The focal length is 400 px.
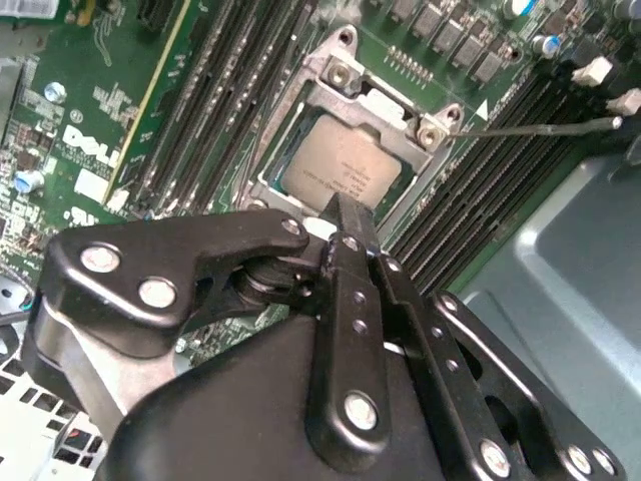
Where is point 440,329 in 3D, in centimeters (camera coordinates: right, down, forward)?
(3.0, 2.2, 9.7)

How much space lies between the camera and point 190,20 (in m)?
0.136

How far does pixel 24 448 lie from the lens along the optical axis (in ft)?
0.696

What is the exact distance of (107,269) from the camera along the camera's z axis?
0.067m

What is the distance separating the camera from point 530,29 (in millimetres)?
159

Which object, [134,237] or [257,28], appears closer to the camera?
[134,237]

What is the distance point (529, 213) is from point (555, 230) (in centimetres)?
1.5

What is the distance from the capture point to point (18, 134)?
177 millimetres

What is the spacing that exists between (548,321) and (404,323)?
9.4 cm

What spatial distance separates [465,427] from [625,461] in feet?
0.272

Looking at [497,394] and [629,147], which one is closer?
[497,394]

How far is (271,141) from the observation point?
0.582 feet

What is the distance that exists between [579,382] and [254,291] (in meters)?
0.116

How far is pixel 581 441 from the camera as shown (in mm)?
86

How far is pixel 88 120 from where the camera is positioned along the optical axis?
0.175 metres

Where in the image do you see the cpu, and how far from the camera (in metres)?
(339, 166), 0.176 metres

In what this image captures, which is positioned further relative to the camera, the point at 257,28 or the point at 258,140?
the point at 258,140

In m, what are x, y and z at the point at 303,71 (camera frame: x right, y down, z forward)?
(-0.006, -0.069, 0.165)
